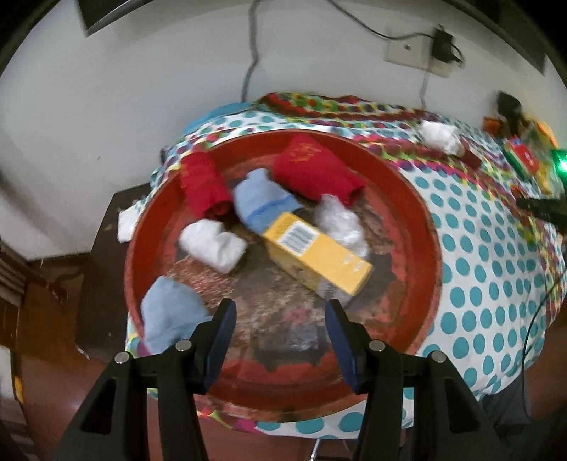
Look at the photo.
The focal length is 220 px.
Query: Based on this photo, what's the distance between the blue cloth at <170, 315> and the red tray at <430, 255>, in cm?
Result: 24.0 centimetres
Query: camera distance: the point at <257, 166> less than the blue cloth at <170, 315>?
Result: no
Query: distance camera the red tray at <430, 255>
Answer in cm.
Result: 17.4 centimetres
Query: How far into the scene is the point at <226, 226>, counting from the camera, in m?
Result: 0.248 metres
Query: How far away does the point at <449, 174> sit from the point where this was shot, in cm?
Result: 26.5 centimetres
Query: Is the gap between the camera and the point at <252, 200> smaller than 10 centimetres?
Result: no
